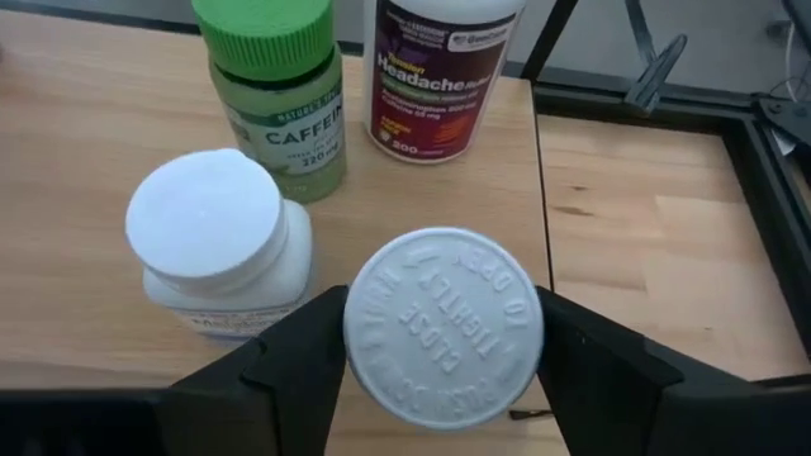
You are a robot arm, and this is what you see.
<question>Can you estimate how wide the white bottle @ (442, 336) actually is? (Unit: cm) Just the number.</question>
<answer>4.4</answer>
<question>Which of these is closer to the viewer: the green-capped bottle @ (274, 88) or the white bottle @ (442, 336)?</question>
<answer>white bottle</answer>
